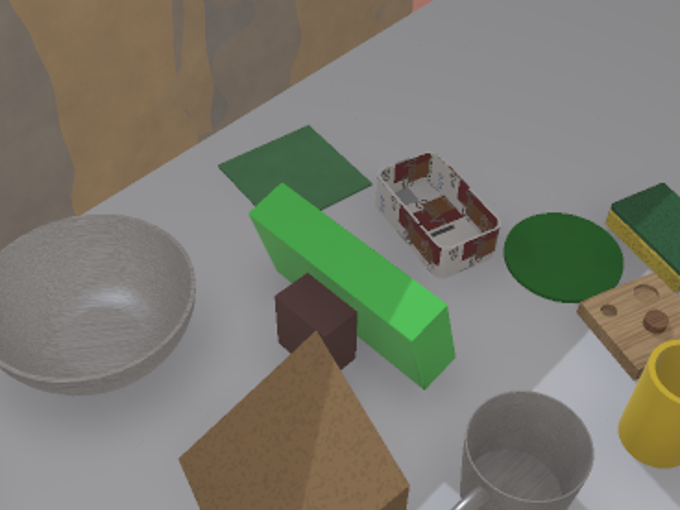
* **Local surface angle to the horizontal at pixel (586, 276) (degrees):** 0
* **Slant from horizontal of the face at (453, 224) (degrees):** 1
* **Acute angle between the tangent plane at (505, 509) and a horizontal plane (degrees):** 87
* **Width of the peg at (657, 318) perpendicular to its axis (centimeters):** 1.7
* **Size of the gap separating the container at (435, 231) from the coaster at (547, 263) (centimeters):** 0.7
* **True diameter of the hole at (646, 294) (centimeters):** 2.0
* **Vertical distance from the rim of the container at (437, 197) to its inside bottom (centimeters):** 3.1
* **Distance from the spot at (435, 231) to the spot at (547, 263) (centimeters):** 9.4
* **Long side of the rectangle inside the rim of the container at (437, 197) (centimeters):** 9.8
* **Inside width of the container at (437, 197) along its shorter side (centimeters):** 5.5
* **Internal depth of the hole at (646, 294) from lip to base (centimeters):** 0.4
